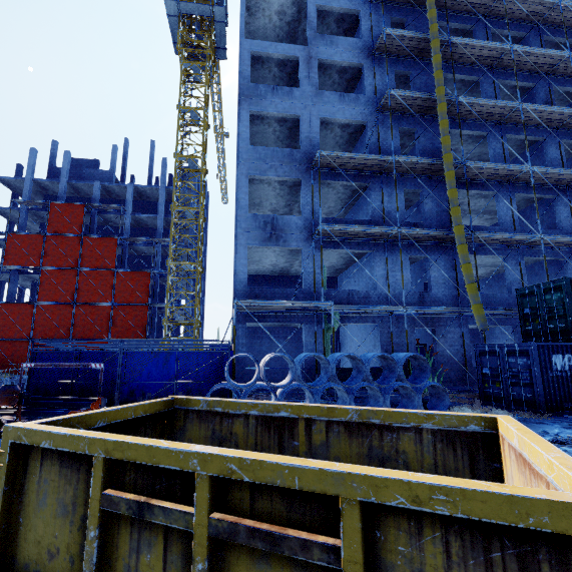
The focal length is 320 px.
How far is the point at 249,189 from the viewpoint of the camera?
2001 cm

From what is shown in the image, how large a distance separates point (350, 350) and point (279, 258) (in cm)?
797

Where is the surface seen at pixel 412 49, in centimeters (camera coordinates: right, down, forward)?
(763, -1430, 2004)

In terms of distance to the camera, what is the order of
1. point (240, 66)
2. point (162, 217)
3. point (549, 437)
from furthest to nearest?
point (162, 217) > point (240, 66) > point (549, 437)

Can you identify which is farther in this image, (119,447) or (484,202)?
(484,202)

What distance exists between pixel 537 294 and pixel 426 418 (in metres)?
15.1

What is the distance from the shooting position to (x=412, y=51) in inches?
793

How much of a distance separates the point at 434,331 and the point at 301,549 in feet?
58.3

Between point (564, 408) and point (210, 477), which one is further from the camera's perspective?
point (564, 408)

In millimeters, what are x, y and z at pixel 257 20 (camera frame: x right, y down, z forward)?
(-1919, -17783, 22009)

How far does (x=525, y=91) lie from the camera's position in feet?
76.2

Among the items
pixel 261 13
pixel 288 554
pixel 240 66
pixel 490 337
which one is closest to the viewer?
pixel 288 554

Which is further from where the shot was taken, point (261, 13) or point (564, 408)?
point (261, 13)

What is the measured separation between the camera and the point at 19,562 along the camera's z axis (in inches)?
84.2

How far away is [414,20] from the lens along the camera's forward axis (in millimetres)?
21527

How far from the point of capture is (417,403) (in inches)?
447

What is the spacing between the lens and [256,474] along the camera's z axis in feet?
5.18

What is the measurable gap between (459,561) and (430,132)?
74.6 ft

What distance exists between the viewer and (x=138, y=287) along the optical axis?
36.7 m

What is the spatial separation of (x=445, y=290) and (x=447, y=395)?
777cm

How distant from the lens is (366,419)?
3072 millimetres

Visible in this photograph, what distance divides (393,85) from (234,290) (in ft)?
52.5

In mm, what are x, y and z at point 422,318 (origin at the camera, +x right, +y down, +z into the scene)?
(7273, 1751, 17291)
